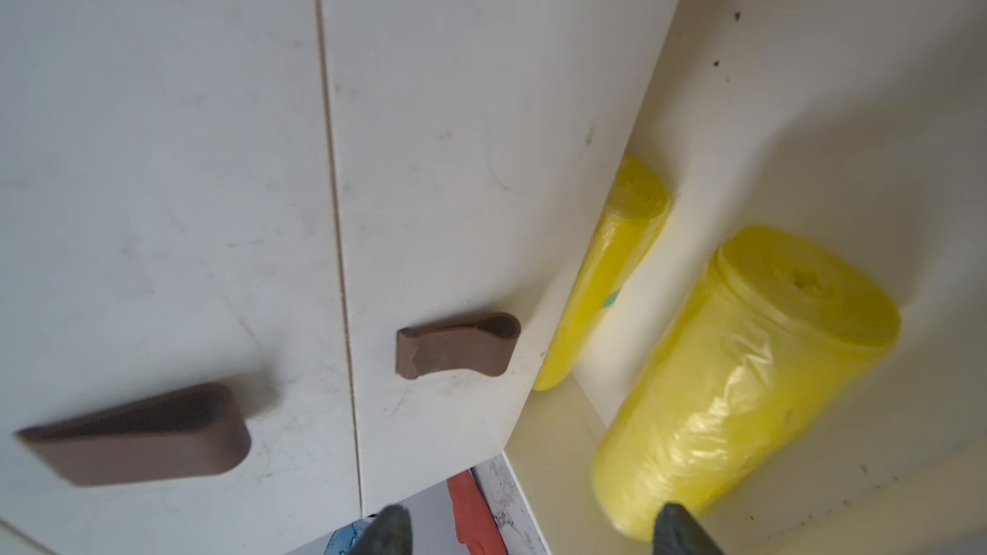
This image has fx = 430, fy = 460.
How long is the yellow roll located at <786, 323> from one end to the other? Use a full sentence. The length of the yellow roll located at <786, 323> is about 13.1 cm.
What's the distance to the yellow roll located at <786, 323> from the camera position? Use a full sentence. Seen from the camera, the yellow roll located at <786, 323> lies at a depth of 11.7 cm.
